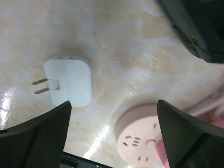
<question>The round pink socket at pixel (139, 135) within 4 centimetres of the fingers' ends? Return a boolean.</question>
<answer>False</answer>
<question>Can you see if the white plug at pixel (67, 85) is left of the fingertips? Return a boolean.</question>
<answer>True</answer>
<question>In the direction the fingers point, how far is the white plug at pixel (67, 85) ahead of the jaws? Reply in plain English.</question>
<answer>Only counting the approach direction, the white plug at pixel (67, 85) is forward of the fingertip plane by 0.04 metres.</answer>
